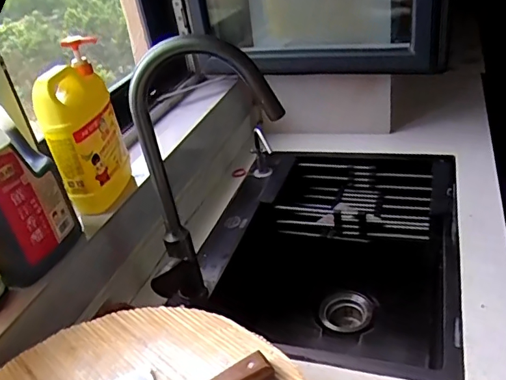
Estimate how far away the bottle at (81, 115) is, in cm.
79.7
